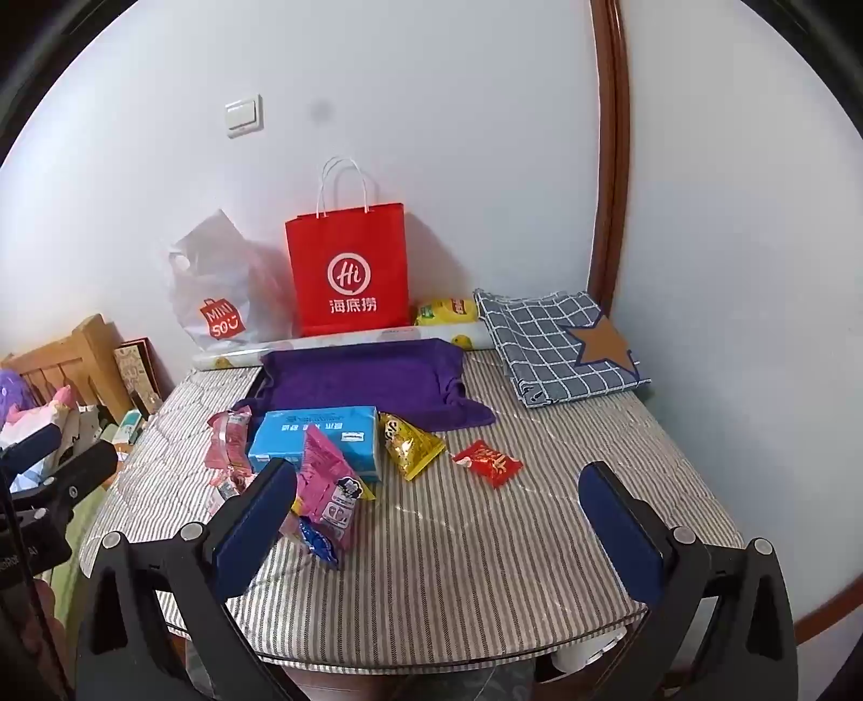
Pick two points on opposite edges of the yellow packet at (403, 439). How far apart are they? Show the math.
Real span ≈ 8.5 cm
Edge pixels: (379, 416), (429, 464)
Span in the image = √((429 − 379)² + (464 − 416)²) = 69 px
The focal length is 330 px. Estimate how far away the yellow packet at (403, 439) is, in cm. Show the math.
Distance from the camera = focal length × real span ÷ span in the image = 330 × 8.5 ÷ 69 = 40.7 cm
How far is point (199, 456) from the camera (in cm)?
39.1
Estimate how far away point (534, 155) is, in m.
0.585
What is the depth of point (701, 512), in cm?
29.3
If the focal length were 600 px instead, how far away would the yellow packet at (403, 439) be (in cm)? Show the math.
Distance from the camera = focal length × real span ÷ span in the image = 600 × 8.5 ÷ 69 = 73.9 cm
